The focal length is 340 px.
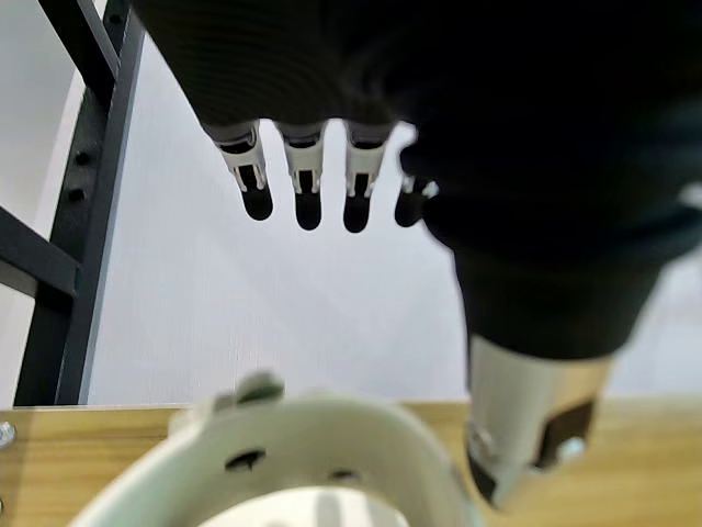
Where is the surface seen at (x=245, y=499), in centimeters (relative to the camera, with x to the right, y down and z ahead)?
(-3.4, 6.4, 10.2)

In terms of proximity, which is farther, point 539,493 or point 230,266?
point 230,266

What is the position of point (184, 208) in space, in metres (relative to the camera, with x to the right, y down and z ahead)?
(-0.097, -0.042, 0.190)

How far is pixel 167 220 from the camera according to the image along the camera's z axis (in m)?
0.19

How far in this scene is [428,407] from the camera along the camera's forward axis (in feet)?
0.40

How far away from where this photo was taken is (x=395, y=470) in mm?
102

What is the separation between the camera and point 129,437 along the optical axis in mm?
106

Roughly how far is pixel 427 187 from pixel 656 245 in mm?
65

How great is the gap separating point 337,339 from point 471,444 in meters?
0.09

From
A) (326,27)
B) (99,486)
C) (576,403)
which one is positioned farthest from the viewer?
(99,486)

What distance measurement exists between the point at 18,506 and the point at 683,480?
0.21 metres

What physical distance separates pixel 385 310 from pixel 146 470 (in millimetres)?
120

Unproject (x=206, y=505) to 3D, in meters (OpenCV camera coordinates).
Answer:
(-0.043, 0.063, 0.096)

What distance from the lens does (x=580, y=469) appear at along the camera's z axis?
4.61 inches

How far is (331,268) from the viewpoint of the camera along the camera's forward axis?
185mm

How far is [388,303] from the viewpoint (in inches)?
7.10

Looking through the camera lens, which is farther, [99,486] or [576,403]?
[99,486]

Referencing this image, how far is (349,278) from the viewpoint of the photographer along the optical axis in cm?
18.3

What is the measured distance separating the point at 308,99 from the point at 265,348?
125 mm

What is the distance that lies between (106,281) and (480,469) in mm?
186

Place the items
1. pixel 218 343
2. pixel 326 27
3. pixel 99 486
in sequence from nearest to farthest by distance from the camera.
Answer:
pixel 326 27, pixel 99 486, pixel 218 343

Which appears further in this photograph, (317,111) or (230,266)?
(230,266)

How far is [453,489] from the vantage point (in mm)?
91
